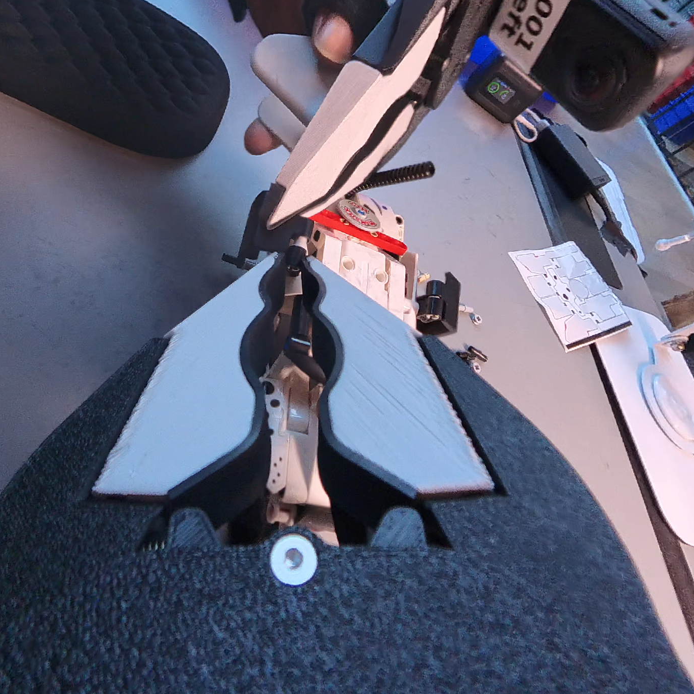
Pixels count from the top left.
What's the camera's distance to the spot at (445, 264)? around 0.353m
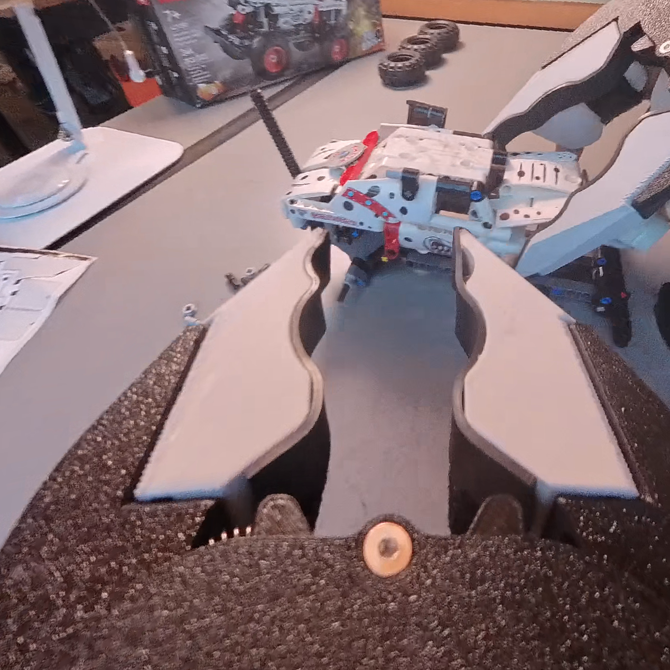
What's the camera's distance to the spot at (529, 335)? around 0.087m
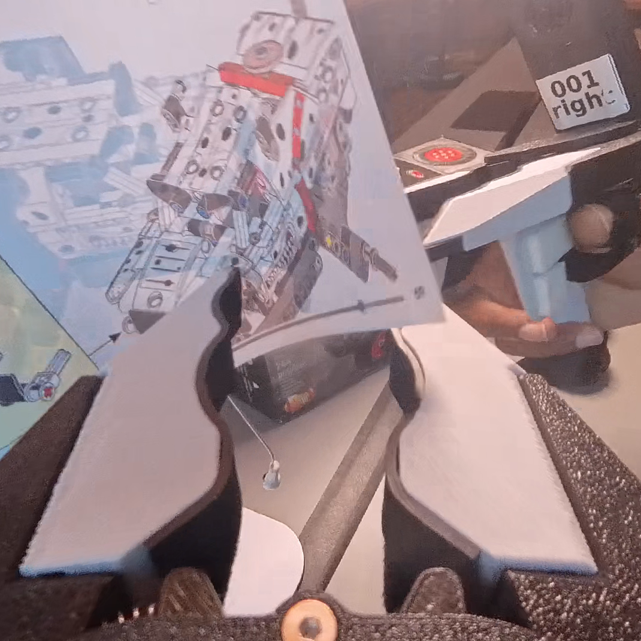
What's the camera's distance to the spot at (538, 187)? around 0.165m
